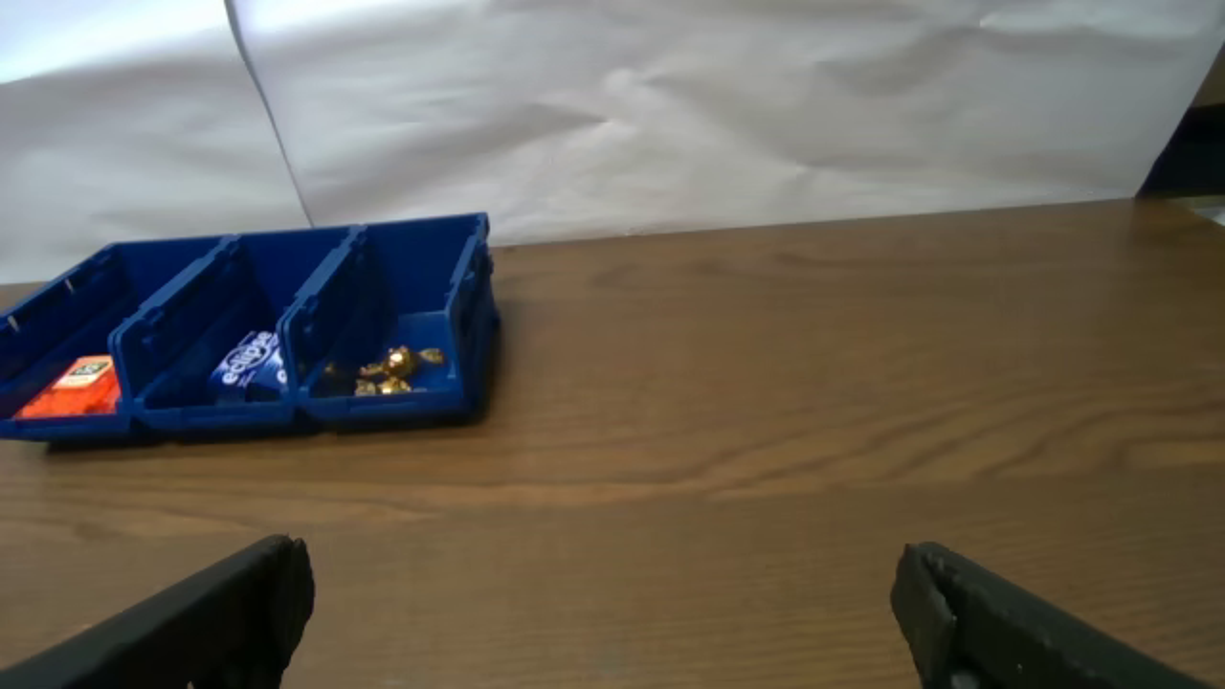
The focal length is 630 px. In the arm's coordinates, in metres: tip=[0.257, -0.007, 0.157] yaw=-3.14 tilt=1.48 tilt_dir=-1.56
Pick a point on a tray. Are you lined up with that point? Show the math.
Tray: at (450, 383)
Spot straight below the gripper: below the image
Offset right in the image ≈ -0.110 m
Offset up in the image ≈ 0.229 m
Image right, in the arm's axes = (cos(yaw), sin(yaw)) = (cos(-3.14), sin(-3.14)) = (-1.000, -0.002)
Image up, in the arm's axes = (-sin(yaw), cos(yaw)) = (0.002, -1.000)
Move = offset right × image right + offset up × image up = -0.110 × (-1.000, -0.002) + 0.229 × (0.002, -1.000) = (0.110, -0.229) m
New position = tip + move = (0.257, -0.007) + (0.110, -0.229) = (0.367, -0.236) m
Distance to move = √(0.110² + (-0.229)²) = 0.254 m
Lined up (within 0.02 m)? 0.254 ≥ 0.02, so no
